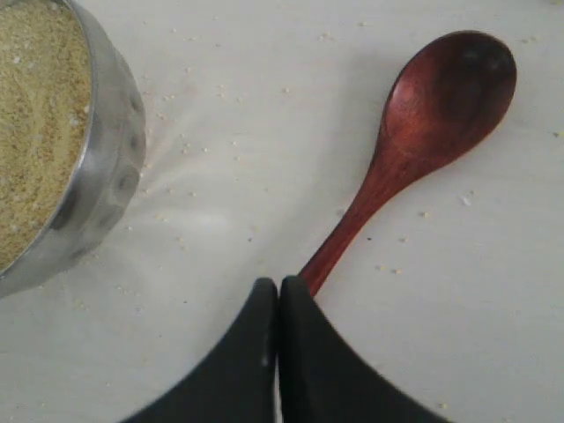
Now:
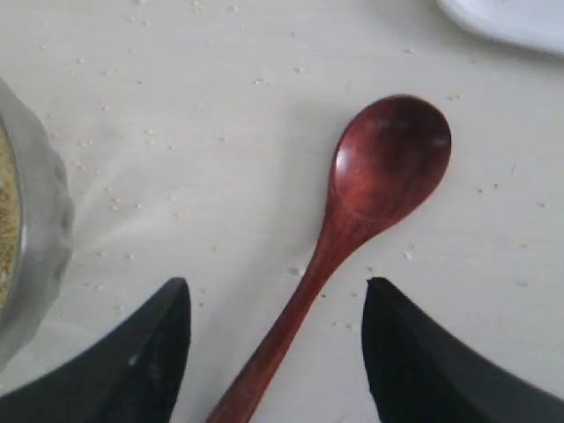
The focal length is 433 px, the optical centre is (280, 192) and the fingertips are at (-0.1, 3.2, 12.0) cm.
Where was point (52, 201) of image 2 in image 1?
[122, 116]
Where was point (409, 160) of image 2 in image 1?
[469, 98]
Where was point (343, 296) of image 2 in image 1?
[390, 240]
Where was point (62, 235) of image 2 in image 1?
[130, 155]
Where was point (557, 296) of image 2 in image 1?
out of view
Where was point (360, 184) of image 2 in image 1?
[414, 124]
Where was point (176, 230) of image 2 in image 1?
[235, 172]
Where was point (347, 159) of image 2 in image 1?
[402, 100]
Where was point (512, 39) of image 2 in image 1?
out of view
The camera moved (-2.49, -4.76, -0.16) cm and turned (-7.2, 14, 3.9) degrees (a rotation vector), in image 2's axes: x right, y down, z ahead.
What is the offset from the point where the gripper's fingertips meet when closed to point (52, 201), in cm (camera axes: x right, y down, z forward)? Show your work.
Match in image 1: (122, 116)
Lens distortion: small
With the camera's turn undone = (122, 116) rotated by (7.2, -14, -3.9) degrees = (-29, 60)
Disparity in y = 60 - 201 = -141 px
Pixels from centre = 60 - 192 = -132 px
Depth = (focal length · move down - pixels from centre · move ahead) / disparity = (433 · (-4.76) - (-132) · (-0.16)) / (-141) = (-2061.08 - 21.12) / (-141) = -2082.2 / (-141) = 14.8 cm
Right of the camera = (x - centre x) · depth / focal length = (52 - 280) · 14.8 / 433 = -7.8 cm
Down from the camera = (y - centre y) · depth / focal length = (201 - 192) · 14.8 / 433 = 0.3 cm
From the fingertips = (right, down, depth) - fingertips = (-7.8, 0.3, 14.8) - (-0.1, 3.2, 12.0) = (-7.7, -2.9, 2.8) cm
If I closed now, would that point be between the fingertips? no
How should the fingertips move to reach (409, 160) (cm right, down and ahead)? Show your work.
Match in image 1: (469, 98)
Lens distortion: small
With the camera's turn undone = (469, 98) rotated by (7.2, -14, -3.9) degrees = (349, 39)
Disparity in y = 39 - 160 = -121 px
Pixels from centre = 39 - 192 = -153 px
Depth = (focal length · move down - pixels from centre · move ahead) / disparity = (433 · (-4.76) - (-153) · (-0.16)) / (-121) = (-2061.08 - 24.48) / (-121) = -2085.56 / (-121) = 17.2 cm
Right of the camera = (x - centre x) · depth / focal length = (409 - 280) · 17.2 / 433 = 5.1 cm
Down from the camera = (y - centre y) · depth / focal length = (160 - 192) · 17.2 / 433 = -1.3 cm
From the fingertips = (right, down, depth) - fingertips = (5.1, -1.3, 17.2) - (-0.1, 3.2, 12.0) = (5.2, -4.5, 5.2) cm
If I closed now, would that point be between the fingertips? no
